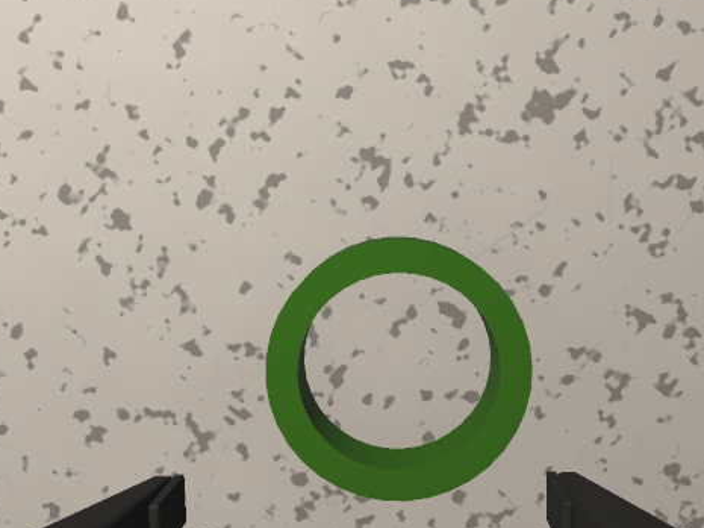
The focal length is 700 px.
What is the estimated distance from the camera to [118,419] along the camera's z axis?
11.49 inches

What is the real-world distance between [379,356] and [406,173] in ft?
0.245

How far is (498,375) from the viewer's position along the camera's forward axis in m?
0.262

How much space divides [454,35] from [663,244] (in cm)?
11.7

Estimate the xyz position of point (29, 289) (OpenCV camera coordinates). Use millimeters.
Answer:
(-129, 10, 288)

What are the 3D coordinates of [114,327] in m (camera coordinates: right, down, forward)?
(-0.096, 0.026, 0.288)

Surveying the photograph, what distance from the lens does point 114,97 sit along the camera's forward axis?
279 mm

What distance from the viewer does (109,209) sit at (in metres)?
0.284

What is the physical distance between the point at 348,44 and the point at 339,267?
8.7 cm

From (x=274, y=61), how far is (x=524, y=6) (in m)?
0.099

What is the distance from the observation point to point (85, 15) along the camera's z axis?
27.7cm

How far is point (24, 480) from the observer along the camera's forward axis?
296mm

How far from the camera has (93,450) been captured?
0.963 ft

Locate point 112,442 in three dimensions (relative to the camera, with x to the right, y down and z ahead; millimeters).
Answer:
(-98, 74, 293)

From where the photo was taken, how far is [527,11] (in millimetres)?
270

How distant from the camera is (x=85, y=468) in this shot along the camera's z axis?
0.295 meters
